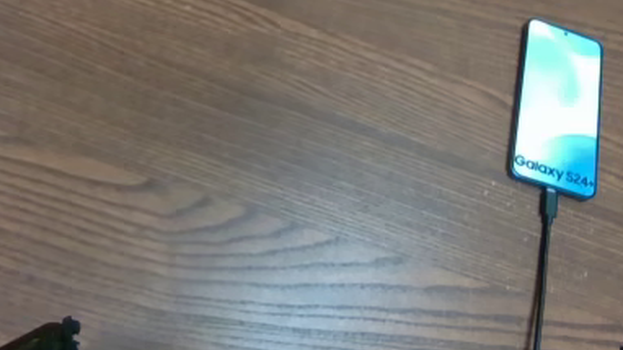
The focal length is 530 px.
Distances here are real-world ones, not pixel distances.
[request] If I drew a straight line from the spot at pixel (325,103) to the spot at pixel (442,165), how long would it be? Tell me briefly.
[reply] Somewhere around 10.2cm.
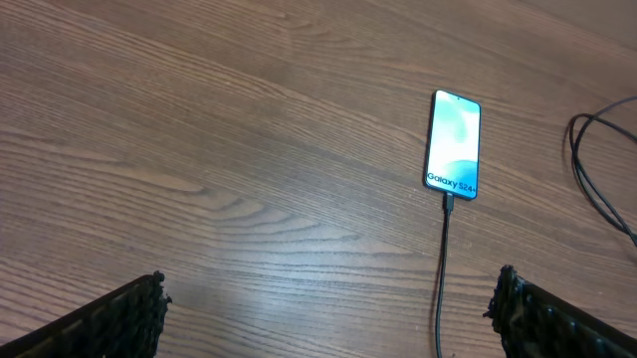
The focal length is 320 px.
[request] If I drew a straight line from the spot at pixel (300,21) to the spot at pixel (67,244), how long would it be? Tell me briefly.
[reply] Somewhere around 39.6cm.
